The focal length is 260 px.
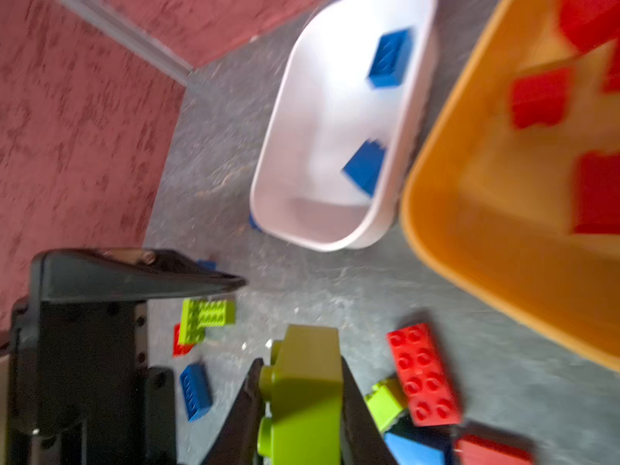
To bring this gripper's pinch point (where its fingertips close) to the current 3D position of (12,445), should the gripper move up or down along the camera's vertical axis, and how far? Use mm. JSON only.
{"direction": "down", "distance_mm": 36}

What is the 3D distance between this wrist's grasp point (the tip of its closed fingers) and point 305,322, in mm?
216

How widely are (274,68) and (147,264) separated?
16.41 inches

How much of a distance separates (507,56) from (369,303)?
0.216 meters

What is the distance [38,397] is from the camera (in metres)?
0.099

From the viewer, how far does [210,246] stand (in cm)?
45.6

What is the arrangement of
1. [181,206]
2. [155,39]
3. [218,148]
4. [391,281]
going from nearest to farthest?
[391,281]
[218,148]
[181,206]
[155,39]

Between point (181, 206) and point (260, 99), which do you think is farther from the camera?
point (181, 206)

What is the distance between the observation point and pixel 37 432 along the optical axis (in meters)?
0.099

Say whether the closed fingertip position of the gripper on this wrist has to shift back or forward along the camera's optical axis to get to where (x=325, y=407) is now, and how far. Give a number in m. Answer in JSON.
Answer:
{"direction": "back", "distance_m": 0.023}

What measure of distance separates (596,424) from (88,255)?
289mm

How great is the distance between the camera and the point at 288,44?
0.432 m

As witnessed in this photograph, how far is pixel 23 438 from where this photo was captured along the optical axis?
0.340 feet

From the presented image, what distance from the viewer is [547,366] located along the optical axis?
0.186 metres

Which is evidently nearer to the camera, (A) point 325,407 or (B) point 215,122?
(A) point 325,407

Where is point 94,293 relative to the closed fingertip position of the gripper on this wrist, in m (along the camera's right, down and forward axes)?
(-0.082, -0.024, 0.008)

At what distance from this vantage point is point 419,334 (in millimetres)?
216

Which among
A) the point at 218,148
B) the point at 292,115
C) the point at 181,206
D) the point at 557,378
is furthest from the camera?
the point at 181,206

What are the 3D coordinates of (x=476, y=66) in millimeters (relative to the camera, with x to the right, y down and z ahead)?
(111, -105, 182)

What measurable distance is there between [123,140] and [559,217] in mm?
811

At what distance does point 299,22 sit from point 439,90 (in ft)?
0.965

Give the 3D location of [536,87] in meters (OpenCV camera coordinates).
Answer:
(0.153, -0.093, 0.187)

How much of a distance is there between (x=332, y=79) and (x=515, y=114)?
0.707ft

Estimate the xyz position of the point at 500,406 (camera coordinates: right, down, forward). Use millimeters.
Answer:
(132, 114, 197)

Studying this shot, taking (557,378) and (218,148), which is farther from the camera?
(218,148)

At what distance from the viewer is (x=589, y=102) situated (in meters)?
0.193

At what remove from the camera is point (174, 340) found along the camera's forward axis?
1.418 feet
